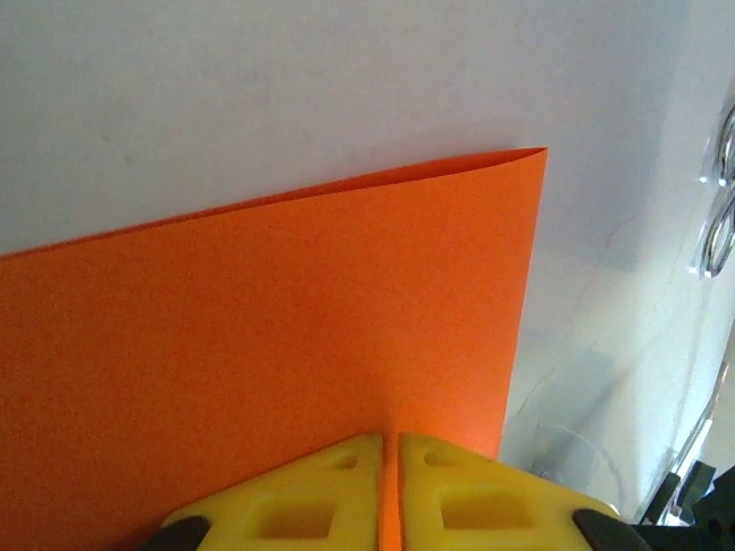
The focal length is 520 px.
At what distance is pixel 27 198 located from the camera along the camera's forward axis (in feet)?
0.151

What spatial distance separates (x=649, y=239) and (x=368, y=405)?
6.14 inches

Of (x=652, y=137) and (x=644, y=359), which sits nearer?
(x=652, y=137)

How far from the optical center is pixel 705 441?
0.626 metres

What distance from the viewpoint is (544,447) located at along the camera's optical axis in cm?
17.2

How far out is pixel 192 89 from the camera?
0.054 metres

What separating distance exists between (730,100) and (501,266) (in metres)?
0.205

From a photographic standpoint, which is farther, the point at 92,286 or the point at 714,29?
the point at 714,29

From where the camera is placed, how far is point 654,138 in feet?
0.553

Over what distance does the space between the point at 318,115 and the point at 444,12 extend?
29mm

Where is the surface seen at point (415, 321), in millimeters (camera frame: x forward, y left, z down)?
(93, -9, 8)

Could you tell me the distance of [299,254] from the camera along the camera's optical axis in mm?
70

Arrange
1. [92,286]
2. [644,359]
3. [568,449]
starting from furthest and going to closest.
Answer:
[644,359] → [568,449] → [92,286]

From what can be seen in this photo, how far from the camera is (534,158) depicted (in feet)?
0.349

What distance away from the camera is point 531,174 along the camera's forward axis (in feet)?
0.353

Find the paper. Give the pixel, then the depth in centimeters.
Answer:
(249, 333), 6.8 centimeters

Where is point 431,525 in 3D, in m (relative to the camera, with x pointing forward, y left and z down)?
(0.062, -0.008, 0.030)
